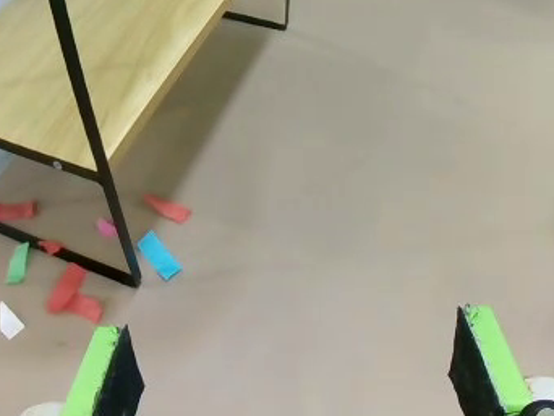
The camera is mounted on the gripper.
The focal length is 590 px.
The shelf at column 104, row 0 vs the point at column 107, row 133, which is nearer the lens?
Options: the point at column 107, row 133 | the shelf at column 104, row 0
the point at column 107, row 133

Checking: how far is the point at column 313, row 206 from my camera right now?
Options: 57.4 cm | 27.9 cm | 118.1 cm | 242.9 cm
57.4 cm

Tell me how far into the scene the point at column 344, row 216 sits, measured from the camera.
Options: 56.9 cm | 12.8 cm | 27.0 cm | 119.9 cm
56.9 cm

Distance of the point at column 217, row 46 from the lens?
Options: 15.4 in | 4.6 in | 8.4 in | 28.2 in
28.2 in

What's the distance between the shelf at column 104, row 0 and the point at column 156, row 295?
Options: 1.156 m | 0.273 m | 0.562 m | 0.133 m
0.273 m

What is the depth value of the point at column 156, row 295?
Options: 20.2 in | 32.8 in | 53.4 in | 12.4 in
20.2 in

